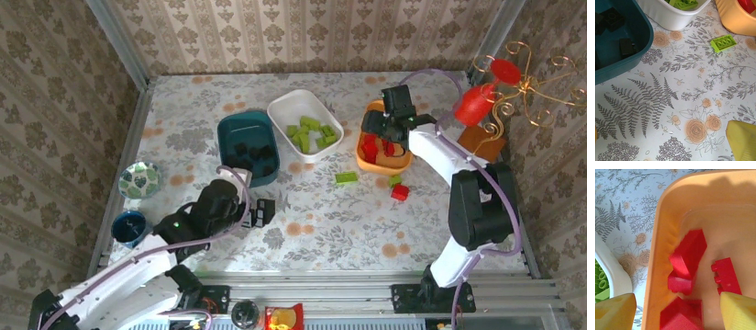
How far does the loose green lego seen at 723,42 sit from the gripper fingertips? 11.8 inches
Which way is the teal tub seen at 617,67, left or right of the gripper jaws? left
How much approach distance remains between the fingertips and the teal tub seen at 617,67? 3.5 inches
